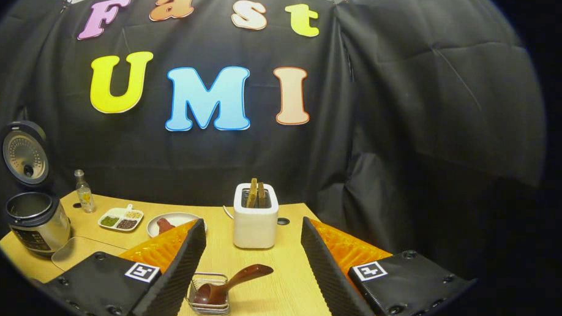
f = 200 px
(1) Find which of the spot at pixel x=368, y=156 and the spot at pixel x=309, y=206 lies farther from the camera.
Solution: spot at pixel x=309, y=206
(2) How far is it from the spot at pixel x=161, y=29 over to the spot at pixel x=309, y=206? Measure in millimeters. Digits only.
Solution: 1253
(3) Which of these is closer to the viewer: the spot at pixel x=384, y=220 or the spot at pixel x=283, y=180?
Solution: spot at pixel x=384, y=220
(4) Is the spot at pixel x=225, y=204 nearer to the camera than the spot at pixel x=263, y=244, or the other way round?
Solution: spot at pixel x=263, y=244
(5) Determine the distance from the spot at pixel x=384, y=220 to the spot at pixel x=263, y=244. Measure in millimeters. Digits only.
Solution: 513
